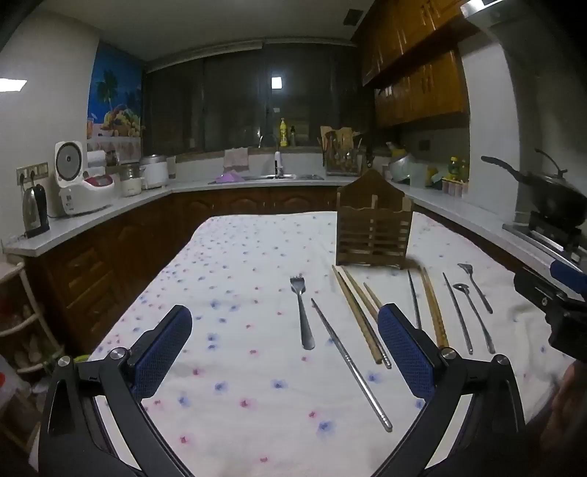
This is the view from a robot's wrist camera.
What is the true 3D distance from the spot at x=468, y=251 to the spot at x=212, y=387 in cm? Answer in JSON.

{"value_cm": 62.2}

Depth-wise, how much farther is the spot at x=230, y=66 than the spot at x=201, y=392 in cm? Answer in JSON.

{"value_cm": 156.6}

Tell me how far into the scene the spot at x=468, y=251 sits, measured from the camera. Answer in cm. Answer in JSON.

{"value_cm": 44.3}

